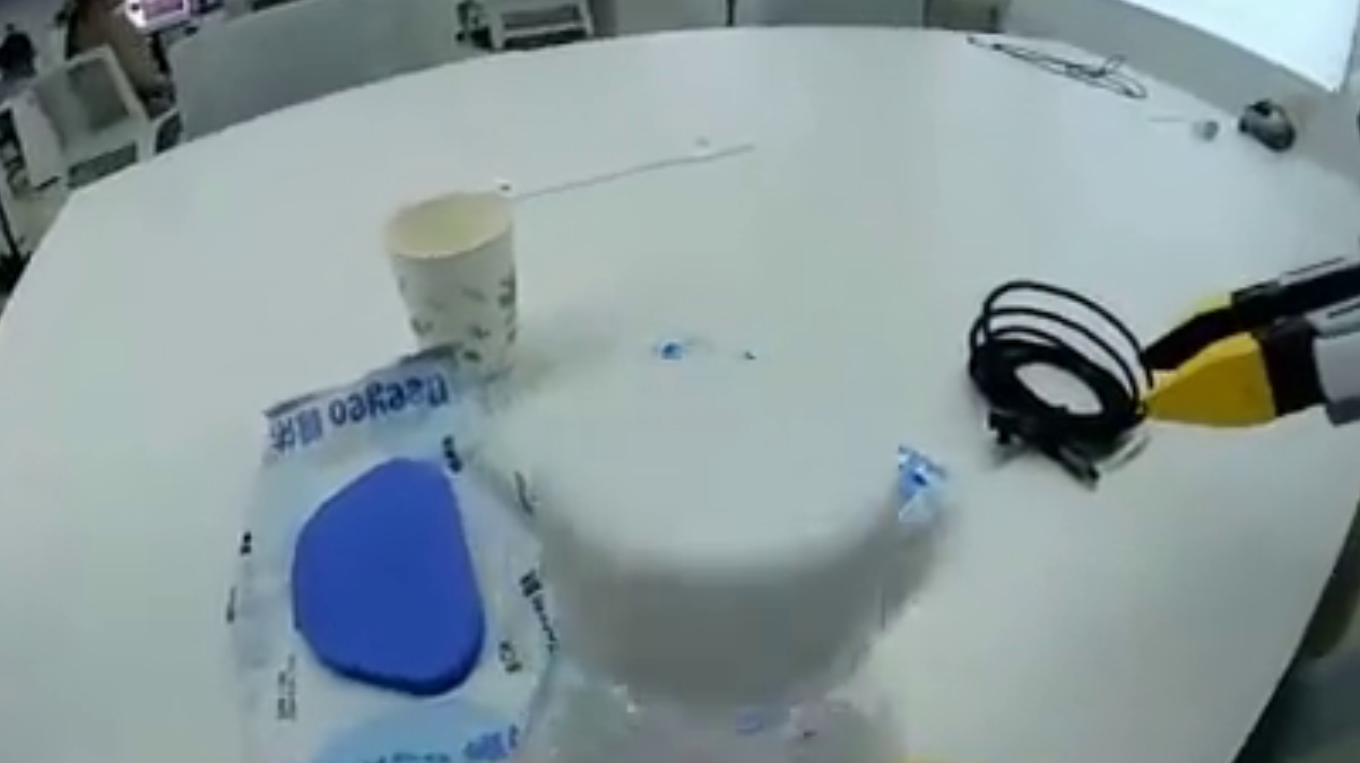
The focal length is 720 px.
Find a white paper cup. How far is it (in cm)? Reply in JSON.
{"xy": [473, 222], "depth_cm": 32.7}
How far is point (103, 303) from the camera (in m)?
0.428
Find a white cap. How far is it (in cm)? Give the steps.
Position in the image: (717, 510)
Opposite edges: (540, 530), (897, 530)
Span in the image = 897 - 540 = 357 px
Physical span ~ 3.0 cm
Distance = focal length * physical span / span in the image = 720 * 3.0 / 357 = 6.1 cm
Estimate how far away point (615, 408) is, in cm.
6.4
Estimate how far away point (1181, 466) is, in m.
0.324
